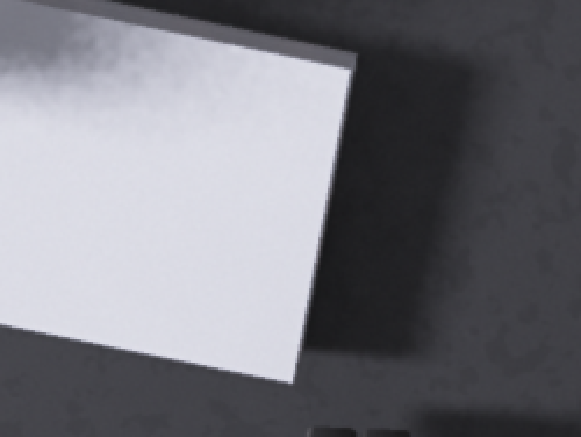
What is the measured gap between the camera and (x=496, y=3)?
0.120 metres

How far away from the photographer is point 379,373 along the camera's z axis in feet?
0.478

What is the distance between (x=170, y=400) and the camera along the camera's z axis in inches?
6.06

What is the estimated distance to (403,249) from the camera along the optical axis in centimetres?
13.6

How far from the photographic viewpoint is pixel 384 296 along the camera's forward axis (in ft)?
0.459

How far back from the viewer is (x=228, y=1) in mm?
126

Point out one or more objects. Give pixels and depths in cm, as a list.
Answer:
- tile (149, 177): 12.8 cm

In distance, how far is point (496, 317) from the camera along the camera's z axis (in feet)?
0.454
